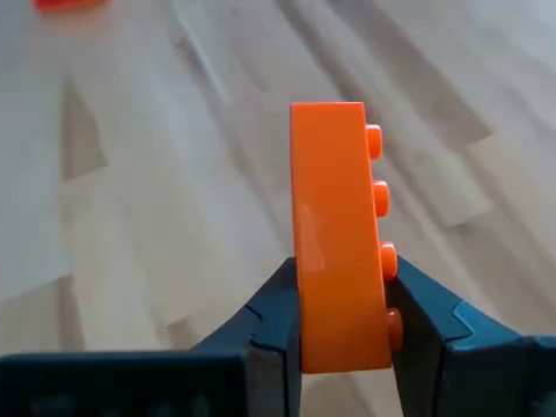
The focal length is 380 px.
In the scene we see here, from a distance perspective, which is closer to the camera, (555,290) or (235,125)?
(555,290)

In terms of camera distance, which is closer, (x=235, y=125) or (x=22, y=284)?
(x=22, y=284)

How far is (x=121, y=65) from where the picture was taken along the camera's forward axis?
12.81 inches

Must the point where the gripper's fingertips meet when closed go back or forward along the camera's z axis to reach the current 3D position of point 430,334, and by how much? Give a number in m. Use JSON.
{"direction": "back", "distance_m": 0.043}

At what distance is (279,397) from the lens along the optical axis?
0.200ft

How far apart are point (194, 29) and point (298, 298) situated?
1.068 feet

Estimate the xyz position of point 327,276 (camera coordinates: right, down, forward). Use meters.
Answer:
(0.012, 0.016, 0.087)

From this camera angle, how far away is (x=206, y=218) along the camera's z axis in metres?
0.25

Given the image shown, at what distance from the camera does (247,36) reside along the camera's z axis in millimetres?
334

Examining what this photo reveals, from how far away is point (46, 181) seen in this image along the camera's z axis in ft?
0.90

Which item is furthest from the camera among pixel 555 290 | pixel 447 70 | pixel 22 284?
pixel 447 70

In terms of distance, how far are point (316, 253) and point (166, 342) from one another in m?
0.16

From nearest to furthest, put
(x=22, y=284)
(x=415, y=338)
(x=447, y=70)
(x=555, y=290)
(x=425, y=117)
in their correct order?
1. (x=415, y=338)
2. (x=555, y=290)
3. (x=22, y=284)
4. (x=425, y=117)
5. (x=447, y=70)

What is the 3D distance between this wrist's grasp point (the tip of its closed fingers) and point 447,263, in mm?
145

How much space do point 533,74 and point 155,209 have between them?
315 mm

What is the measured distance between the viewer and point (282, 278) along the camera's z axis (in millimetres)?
91

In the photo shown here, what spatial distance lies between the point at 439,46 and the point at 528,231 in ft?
0.58

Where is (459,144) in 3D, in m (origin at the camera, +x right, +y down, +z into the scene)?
(0.133, -0.047, 0.266)

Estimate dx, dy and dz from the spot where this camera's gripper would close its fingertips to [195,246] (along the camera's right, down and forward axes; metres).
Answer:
(-0.070, 0.005, 0.133)

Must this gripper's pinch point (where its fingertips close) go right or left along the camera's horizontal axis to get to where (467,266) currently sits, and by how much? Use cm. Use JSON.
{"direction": "right", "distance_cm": 9.8}

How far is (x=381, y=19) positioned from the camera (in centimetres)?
33.7

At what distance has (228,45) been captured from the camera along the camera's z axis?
0.33m

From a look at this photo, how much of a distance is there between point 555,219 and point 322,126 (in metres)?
0.22

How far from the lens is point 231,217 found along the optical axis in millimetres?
249

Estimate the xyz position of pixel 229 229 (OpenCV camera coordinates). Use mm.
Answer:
(-30, 14, 245)

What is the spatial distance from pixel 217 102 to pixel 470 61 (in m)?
0.21

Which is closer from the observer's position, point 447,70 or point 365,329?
point 365,329
